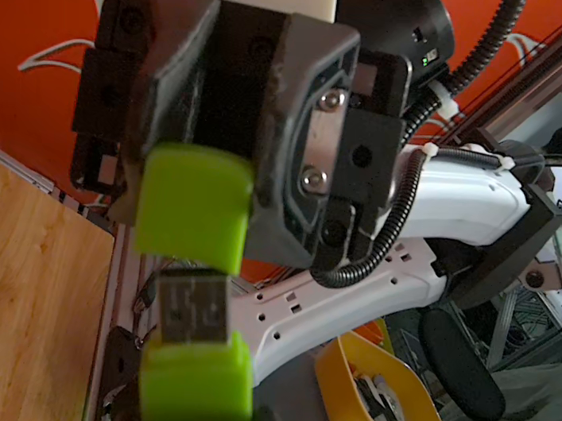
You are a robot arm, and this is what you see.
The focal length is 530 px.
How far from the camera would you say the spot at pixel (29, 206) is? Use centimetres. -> That's 58.8 centimetres.
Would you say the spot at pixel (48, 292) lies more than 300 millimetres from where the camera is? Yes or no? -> Yes
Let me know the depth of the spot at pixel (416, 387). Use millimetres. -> About 982 millimetres from the camera.
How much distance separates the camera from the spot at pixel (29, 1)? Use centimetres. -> Its depth is about 57.2 centimetres.
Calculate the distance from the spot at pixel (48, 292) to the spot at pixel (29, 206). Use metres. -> They're about 0.107 metres apart.
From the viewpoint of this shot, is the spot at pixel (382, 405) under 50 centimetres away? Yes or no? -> No
